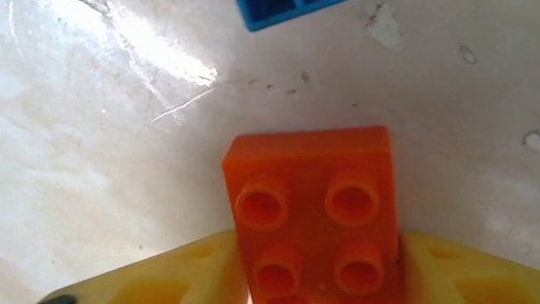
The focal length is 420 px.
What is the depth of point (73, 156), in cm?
9.0
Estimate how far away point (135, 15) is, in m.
0.078
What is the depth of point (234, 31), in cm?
7.8
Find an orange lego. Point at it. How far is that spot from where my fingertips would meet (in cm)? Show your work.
Where the fingertips would meet: at (322, 251), depth ≈ 9.3 cm
Orange lego: at (311, 196), depth ≈ 7.7 cm
Ahead = object depth - fingertip depth = 7.7 - 9.3 = -1.6 cm
Right of the fingertips ≈ -0.2 cm
Down from the fingertips ≈ -1.6 cm
Total distance = sqrt(ahead^2 + right^2 + down^2) = sqrt((-1.6)^2 + (-0.2)^2 + (-1.6)^2) = 2.3 cm
